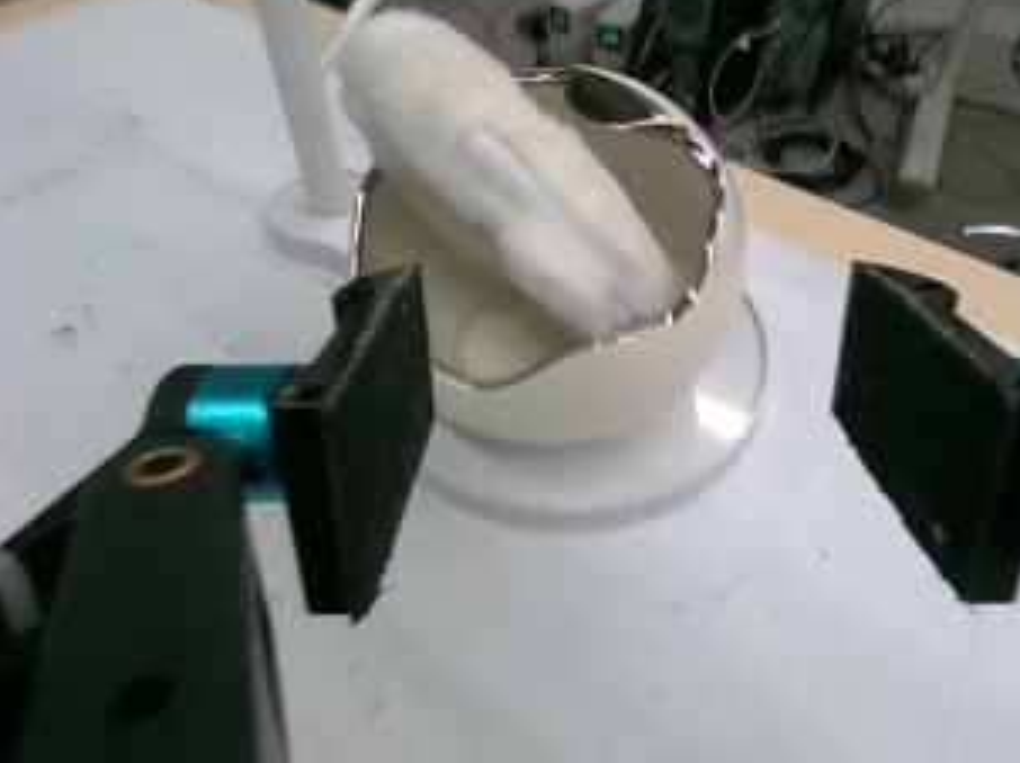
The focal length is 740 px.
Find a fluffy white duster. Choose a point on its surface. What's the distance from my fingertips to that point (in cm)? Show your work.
Where the fingertips would meet: at (634, 400), depth ≈ 11.2 cm
Fluffy white duster: at (430, 92), depth ≈ 17.9 cm
Ahead = object depth − fingertip depth = 17.9 − 11.2 = 6.7 cm
Right of the fingertips ≈ -4.4 cm
Down from the fingertips ≈ -7.1 cm
Straight-line distance = √(ahead² + right² + down²) = √(6.7² + (-4.4)² + (-7.1)²) = 10.7 cm
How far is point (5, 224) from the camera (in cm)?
36.6
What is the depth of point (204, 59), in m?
0.482
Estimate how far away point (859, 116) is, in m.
1.695
